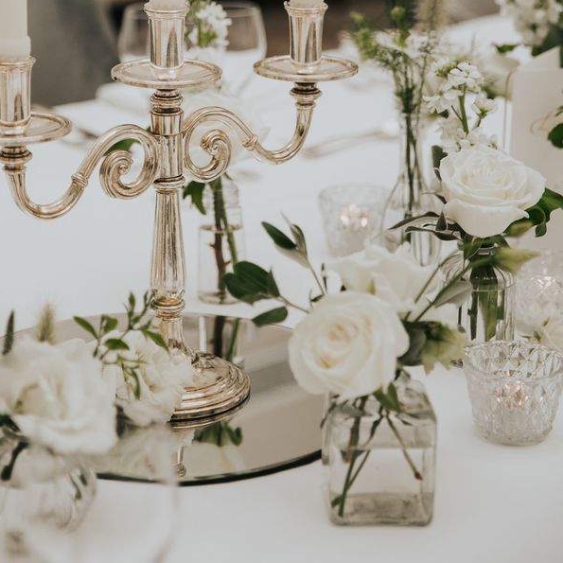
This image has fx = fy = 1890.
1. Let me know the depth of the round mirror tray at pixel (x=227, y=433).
about 1.31 metres
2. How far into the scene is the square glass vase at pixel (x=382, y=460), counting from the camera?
about 1.17 metres
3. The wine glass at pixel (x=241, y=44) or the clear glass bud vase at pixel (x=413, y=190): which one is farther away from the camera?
the wine glass
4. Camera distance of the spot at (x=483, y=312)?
about 1.39 metres
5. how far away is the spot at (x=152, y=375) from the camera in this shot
about 1.27 metres
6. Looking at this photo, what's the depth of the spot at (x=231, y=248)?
about 1.56 metres
